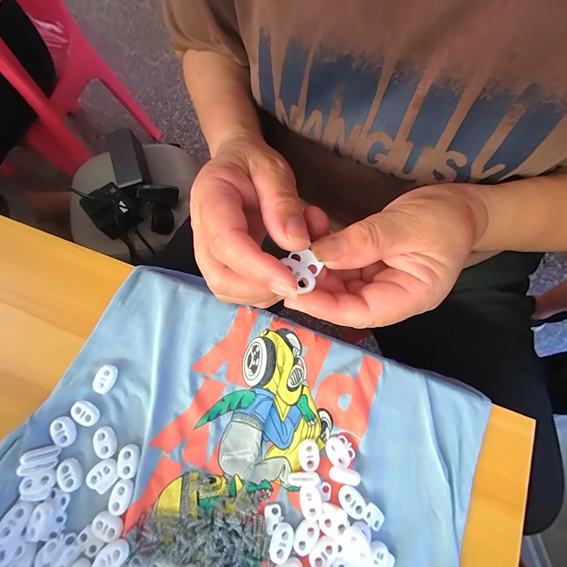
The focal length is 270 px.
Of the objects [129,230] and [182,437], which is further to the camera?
[129,230]

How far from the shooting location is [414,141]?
0.622 feet

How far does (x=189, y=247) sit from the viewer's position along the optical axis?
0.547 m

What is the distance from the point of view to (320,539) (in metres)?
0.191

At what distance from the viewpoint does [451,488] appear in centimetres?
19.8

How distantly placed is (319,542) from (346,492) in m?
0.037

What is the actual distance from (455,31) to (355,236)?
0.433ft

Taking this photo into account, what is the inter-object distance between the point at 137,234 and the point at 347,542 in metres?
0.526

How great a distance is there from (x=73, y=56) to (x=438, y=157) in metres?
0.889

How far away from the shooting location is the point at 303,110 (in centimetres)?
21.2

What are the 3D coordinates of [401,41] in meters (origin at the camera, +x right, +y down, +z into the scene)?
(0.070, -0.143, 0.159)

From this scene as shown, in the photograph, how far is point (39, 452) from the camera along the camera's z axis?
7.83 inches

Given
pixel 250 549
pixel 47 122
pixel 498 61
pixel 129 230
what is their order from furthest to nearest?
1. pixel 47 122
2. pixel 129 230
3. pixel 250 549
4. pixel 498 61

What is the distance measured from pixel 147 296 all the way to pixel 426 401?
9.94 inches

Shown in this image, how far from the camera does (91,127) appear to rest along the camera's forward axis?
95.9 cm

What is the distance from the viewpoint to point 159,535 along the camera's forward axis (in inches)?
7.54

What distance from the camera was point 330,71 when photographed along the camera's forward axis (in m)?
0.183

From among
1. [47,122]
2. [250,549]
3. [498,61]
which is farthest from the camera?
[47,122]

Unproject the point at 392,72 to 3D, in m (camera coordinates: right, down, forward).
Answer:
(0.070, -0.136, 0.173)

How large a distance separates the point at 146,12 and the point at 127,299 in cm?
152.8

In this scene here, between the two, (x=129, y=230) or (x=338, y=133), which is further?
(x=129, y=230)

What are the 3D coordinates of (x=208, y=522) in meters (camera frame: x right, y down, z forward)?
(-0.054, 0.172, 0.194)
